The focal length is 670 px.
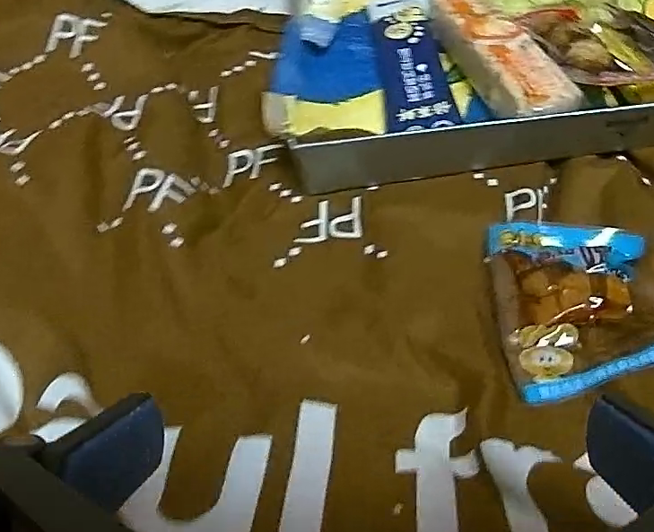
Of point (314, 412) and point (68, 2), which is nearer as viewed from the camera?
point (314, 412)

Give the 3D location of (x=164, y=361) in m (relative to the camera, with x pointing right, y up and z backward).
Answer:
(-0.065, -0.038, -0.260)

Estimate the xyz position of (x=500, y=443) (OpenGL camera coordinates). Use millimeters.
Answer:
(57, -60, -213)

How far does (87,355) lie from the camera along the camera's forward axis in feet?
0.84

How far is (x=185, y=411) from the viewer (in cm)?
24.0

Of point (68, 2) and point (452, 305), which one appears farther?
point (68, 2)

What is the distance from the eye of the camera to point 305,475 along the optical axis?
214 millimetres

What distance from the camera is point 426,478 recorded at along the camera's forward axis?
0.704ft

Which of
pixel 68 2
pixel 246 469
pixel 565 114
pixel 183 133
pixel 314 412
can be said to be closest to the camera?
pixel 246 469

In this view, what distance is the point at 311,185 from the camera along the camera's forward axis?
33.4 cm

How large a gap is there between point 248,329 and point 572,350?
0.13m

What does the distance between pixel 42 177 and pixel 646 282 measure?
0.29 m

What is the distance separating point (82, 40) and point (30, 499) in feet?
1.21

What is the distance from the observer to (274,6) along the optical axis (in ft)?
1.49

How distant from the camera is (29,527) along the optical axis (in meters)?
0.07

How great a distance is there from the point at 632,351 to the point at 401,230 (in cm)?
12.2

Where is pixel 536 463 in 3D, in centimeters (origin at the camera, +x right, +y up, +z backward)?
(6.7, -6.5, -20.3)

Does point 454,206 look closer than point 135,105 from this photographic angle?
Yes

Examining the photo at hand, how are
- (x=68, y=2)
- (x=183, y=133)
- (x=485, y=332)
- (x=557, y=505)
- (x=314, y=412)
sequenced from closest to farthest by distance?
(x=557, y=505)
(x=314, y=412)
(x=485, y=332)
(x=183, y=133)
(x=68, y=2)

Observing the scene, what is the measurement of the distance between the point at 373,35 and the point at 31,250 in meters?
0.25

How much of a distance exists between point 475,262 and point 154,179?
164mm

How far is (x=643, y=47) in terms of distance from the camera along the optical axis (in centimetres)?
34.1

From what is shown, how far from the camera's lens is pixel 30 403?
229 mm
